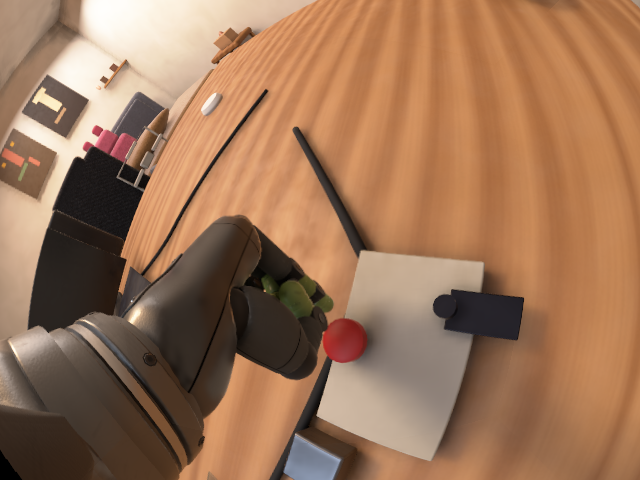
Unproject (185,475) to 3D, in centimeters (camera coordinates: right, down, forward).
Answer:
(-24.0, 42.0, 28.0)

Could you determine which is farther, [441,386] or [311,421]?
[311,421]

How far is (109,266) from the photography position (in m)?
0.46

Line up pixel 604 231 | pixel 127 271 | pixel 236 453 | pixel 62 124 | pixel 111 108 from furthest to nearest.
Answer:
pixel 111 108 → pixel 62 124 → pixel 127 271 → pixel 236 453 → pixel 604 231

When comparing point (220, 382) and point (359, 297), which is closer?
point (220, 382)

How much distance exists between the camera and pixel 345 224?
26.2cm

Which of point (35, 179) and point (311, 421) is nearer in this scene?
point (311, 421)

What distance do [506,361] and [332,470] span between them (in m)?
0.17

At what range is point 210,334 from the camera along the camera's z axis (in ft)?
0.24

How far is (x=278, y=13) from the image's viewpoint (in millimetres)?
1637

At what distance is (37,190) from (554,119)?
384.6cm

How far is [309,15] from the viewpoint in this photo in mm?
661

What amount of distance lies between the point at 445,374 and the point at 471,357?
31mm

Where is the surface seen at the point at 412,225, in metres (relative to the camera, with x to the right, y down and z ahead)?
(0.088, -0.014, 0.235)

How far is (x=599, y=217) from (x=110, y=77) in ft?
13.60

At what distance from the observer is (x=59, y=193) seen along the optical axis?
0.90 meters

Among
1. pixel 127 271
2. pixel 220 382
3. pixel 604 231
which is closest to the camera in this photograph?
pixel 220 382

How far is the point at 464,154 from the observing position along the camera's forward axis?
0.23 meters

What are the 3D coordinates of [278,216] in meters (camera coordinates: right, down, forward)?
(-0.056, -0.032, 0.347)

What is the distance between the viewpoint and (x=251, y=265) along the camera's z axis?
119 millimetres

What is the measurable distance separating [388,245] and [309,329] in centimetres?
13.6

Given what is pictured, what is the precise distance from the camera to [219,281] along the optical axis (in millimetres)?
90

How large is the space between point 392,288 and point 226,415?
0.28 m
